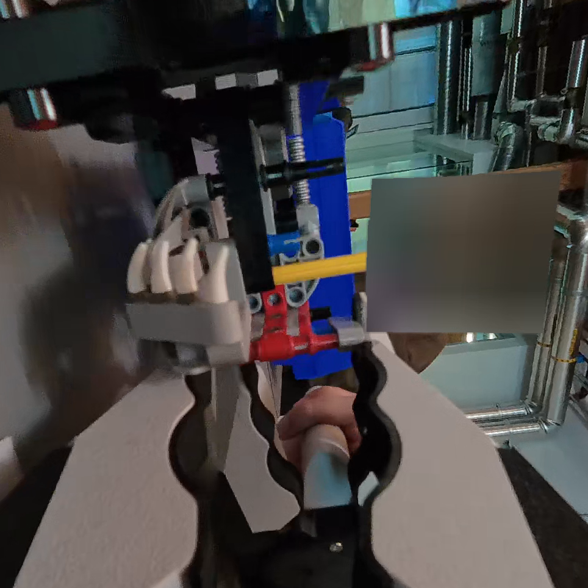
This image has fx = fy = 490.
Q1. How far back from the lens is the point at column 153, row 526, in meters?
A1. ~0.07 m

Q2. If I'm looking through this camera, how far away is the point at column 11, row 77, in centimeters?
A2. ~8 cm

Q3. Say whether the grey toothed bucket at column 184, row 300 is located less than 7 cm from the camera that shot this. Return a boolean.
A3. False

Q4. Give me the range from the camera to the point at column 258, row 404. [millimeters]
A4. ~178 mm

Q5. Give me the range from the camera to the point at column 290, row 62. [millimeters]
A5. ~94 mm

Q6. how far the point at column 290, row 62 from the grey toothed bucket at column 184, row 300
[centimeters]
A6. ~5 cm

